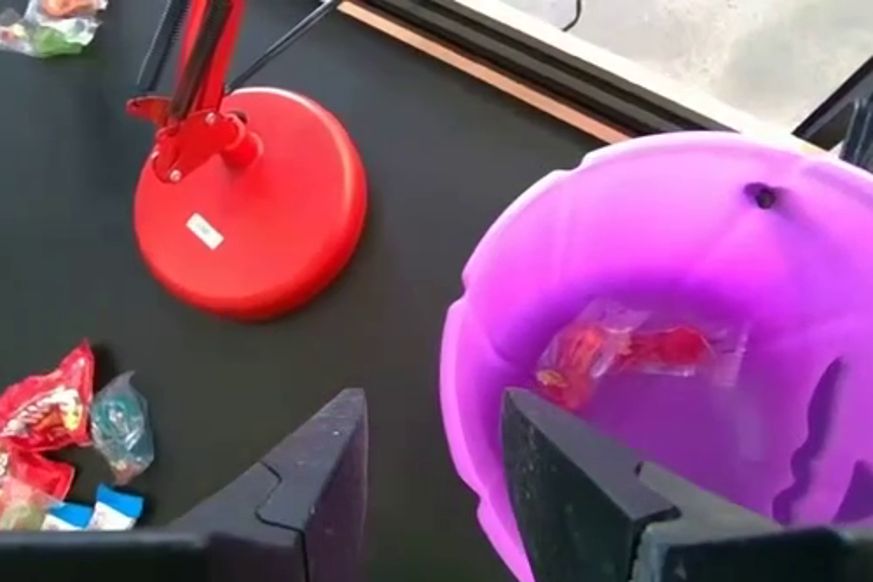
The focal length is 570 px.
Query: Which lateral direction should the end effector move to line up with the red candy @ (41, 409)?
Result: Left
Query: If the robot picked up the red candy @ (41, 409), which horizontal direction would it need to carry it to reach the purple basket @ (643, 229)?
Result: Right
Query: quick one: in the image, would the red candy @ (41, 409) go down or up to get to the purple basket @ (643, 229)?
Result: Up
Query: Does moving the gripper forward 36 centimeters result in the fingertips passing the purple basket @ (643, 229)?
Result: Yes
